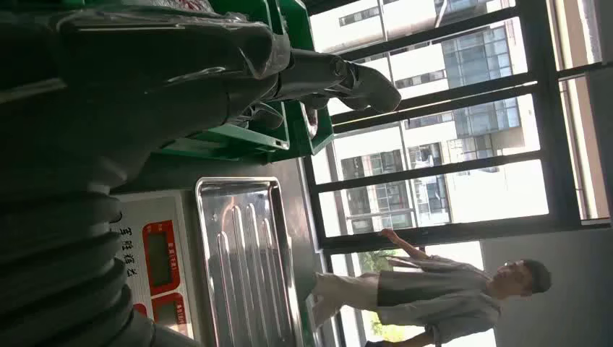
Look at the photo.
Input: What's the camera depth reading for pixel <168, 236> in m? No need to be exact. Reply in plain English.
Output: About 0.29 meters.
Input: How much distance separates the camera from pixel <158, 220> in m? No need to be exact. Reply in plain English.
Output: 0.28 meters, roughly.
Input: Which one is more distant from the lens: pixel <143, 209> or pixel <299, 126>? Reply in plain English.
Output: Pixel <299, 126> is the farther one.
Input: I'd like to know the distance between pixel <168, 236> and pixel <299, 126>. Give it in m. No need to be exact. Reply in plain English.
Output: Around 0.35 meters, point to point.
